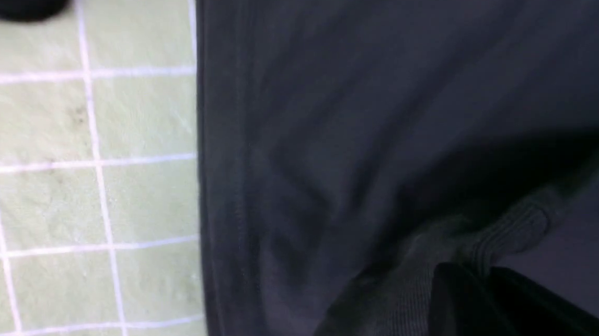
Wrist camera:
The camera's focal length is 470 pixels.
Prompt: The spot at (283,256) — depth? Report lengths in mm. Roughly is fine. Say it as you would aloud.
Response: two hundred thirty-three millimetres

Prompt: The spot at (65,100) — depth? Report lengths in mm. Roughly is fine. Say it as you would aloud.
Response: two hundred ten millimetres

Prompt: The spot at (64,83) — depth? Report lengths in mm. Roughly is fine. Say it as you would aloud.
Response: two hundred nine millimetres

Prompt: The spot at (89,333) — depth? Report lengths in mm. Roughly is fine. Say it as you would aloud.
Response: two hundred twenty-six millimetres

